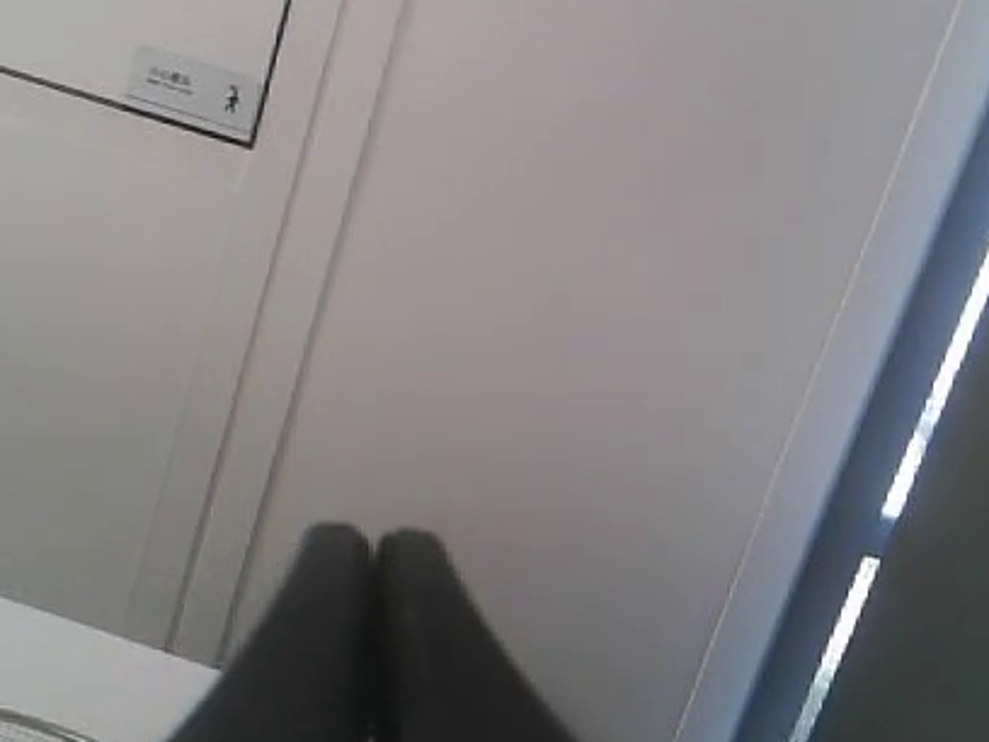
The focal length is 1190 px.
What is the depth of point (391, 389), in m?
1.200
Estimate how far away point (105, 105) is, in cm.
126.8
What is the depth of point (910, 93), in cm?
106.0
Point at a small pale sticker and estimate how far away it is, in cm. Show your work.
Position in the image: (190, 90)
Edges: (131, 73), (256, 111)
Span in pixels = √((256 − 131)² + (111 − 73)²) = 131 px
True span ≈ 14.1 cm
Distance = focal length × true span / span in pixels = 1190 × 14.1 / 131 = 128.1 cm
